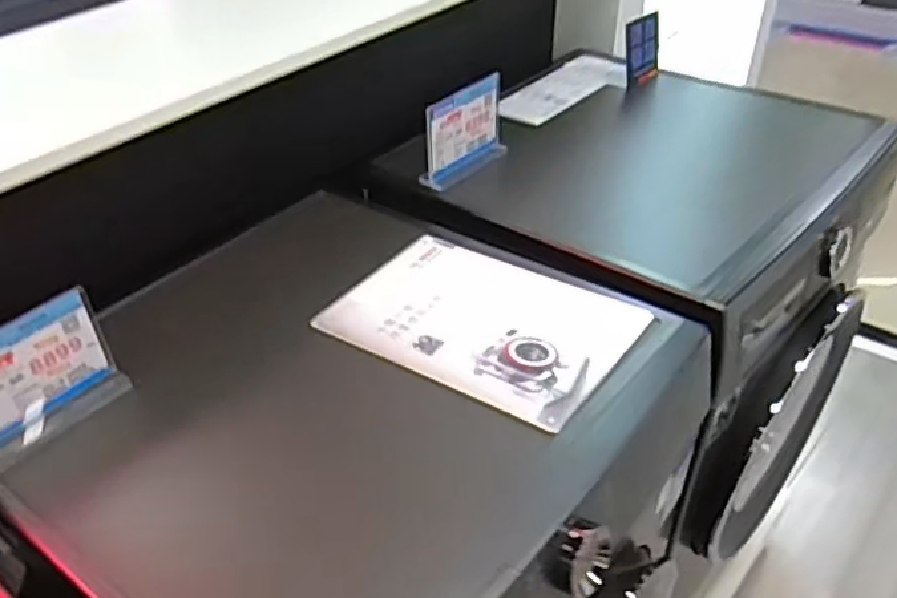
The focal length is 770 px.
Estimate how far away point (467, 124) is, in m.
1.055
